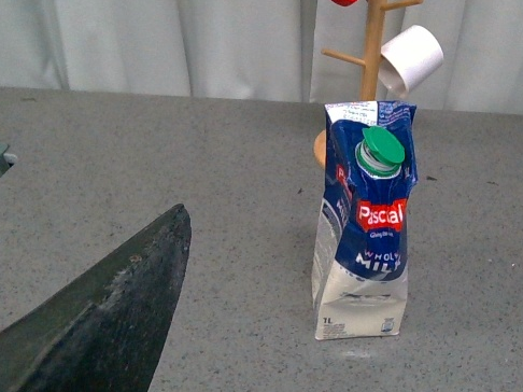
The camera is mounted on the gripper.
What's the approach-axis offset to the Pascal whole milk carton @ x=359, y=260 from the fingertips? Use centimetres.

Roughly 13.1 centimeters

In the tool frame, what's the up-or-down component of the offset to the Pascal whole milk carton from the tool axis? Use centimetres.

14.5 centimeters down

